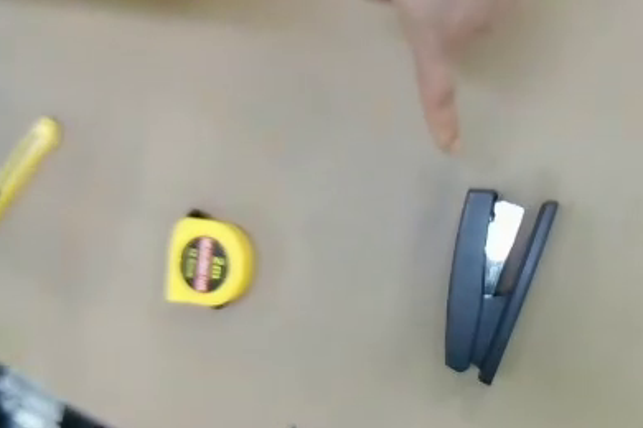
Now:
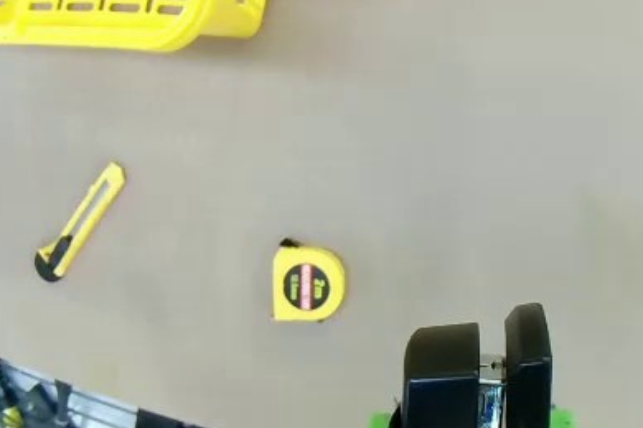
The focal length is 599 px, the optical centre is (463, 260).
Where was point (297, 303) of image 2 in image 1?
[192, 283]
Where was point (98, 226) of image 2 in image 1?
[28, 183]
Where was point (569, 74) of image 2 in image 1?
[534, 40]
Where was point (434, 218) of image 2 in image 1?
[359, 198]
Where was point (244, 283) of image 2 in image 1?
[150, 258]
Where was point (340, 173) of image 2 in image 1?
[261, 139]
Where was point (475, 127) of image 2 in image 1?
[417, 95]
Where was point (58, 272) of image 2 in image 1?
out of view
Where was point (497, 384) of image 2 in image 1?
moved
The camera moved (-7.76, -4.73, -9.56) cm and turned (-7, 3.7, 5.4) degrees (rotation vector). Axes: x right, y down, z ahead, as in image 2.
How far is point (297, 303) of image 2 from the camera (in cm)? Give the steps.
Same point in image 1: (192, 283)
Lens distortion: too large to triangulate
Depth ≈ 46.7 cm
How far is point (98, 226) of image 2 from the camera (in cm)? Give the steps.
Same point in image 1: (28, 183)
Lens distortion: too large to triangulate
Depth ≈ 47.7 cm
